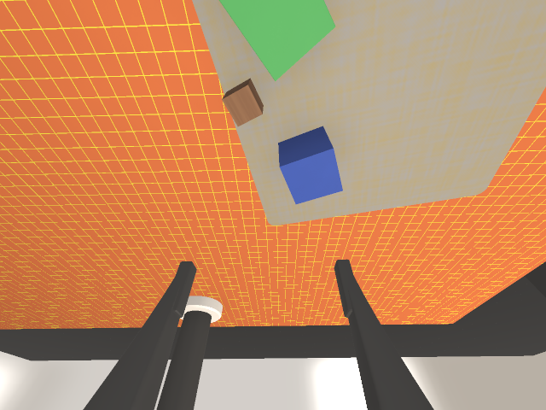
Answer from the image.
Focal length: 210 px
(1) How far is the block at pixel (x=243, y=102) from me, looking through this camera (inches)? Return JSON.
Solution: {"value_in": 6.0}
(2) Give me the range from the camera to the point at (x=165, y=238). Use inches. Return JSON.
Solution: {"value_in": 11.4}
(3) Tell me the distance between the camera and the point at (x=373, y=272). Use inches. Return JSON.
Solution: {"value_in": 13.9}
(4) Range to the point at (x=366, y=295) (inches)? Return JSON.
Solution: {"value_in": 16.1}
(5) Which of the point at (x=35, y=265) and the point at (x=178, y=139) is the camera farther from? Return JSON.
Solution: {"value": "point at (x=35, y=265)"}
(6) distance from camera to the point at (x=363, y=148) (inches)? Return JSON.
Solution: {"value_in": 7.9}
(7) how far away is the point at (x=355, y=3) from the camera in this shot
Use inches. Return JSON.
Solution: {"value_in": 5.3}
